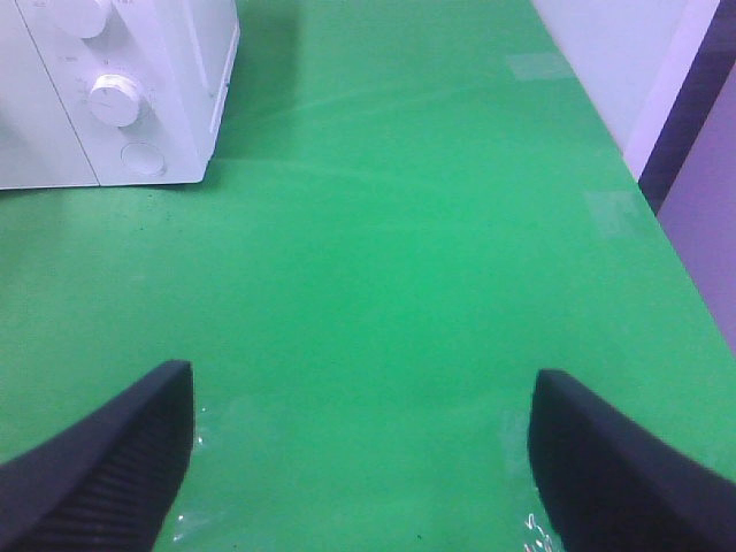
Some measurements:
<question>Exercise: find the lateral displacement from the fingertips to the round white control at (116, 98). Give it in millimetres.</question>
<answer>My estimate is 180 mm to the left.</answer>
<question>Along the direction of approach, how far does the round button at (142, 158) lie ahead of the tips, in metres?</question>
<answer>0.391 m ahead.</answer>
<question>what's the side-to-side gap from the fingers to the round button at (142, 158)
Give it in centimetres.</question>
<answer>Close to 18.4 cm to the left.</answer>
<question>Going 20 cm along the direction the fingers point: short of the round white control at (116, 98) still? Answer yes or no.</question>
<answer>Yes.</answer>
